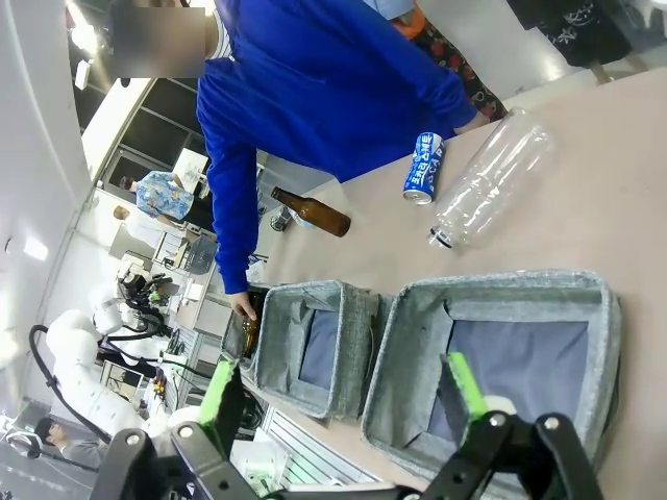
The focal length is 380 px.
**What's farther from the viewpoint: the surface at (22, 170) or the surface at (361, 324)?**
the surface at (22, 170)

**Work out how far the surface at (192, 200) is from the camera's viewpoint.**
4.20 m

**What's the camera's distance to the surface at (41, 193)?**
3.33 m

**Checking: how far is the surface at (173, 390) from my camera right now?**
2.20 m

